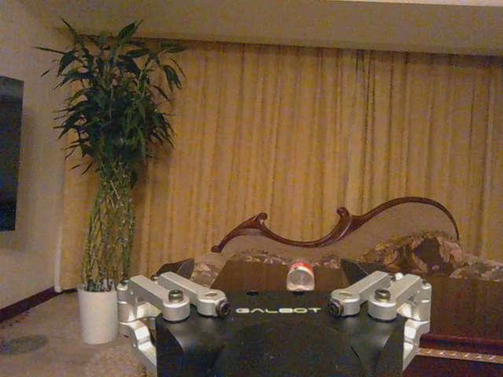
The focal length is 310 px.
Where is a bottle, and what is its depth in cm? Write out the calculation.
Position in the image: (301, 275)
Edge pixels: (287, 275), (313, 275)
Size in the image = 313 - 287 = 26 px
Physical size ~ 6.2 cm
Distance from the camera = focal length * physical size / size in the image = 310 * 6.2 / 26 = 73.9 cm
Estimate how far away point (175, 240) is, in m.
2.696
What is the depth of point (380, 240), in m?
2.001
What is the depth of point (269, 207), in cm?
267.3
